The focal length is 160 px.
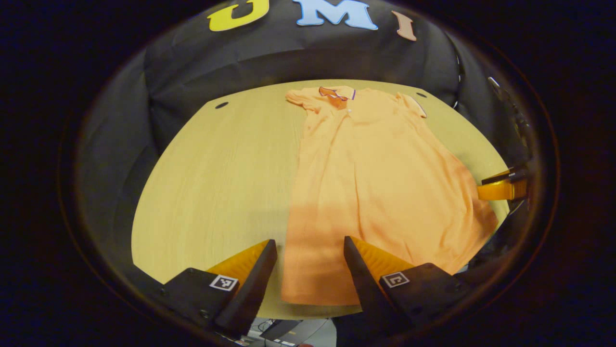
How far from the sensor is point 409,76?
20.74 inches

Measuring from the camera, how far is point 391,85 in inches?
20.90

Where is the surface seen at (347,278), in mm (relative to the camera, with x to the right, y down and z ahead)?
(41, 119, 122)

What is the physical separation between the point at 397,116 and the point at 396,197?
26.5cm

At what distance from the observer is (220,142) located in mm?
297

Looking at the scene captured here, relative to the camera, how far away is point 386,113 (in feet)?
1.04

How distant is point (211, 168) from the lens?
0.807 ft

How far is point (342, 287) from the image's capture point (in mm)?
115

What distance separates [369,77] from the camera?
22.37 inches

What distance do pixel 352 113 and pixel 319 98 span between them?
10.0 cm

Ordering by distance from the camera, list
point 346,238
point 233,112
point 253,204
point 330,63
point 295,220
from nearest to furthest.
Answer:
point 346,238 → point 295,220 → point 253,204 → point 233,112 → point 330,63

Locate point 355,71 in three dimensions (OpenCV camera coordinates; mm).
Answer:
(228, -569, 542)

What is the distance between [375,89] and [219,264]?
68.1cm

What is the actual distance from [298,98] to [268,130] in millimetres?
152

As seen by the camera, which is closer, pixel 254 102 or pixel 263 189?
pixel 263 189

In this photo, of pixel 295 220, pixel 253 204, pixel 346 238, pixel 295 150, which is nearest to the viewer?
pixel 346 238

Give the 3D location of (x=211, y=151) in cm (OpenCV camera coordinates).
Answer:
(-20.7, -6.2, 28.0)

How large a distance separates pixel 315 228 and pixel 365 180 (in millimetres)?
99

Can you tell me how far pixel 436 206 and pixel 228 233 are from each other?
0.947 ft

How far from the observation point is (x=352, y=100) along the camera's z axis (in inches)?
14.64

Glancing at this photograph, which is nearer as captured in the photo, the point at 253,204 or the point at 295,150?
the point at 253,204

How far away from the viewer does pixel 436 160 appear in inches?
8.37
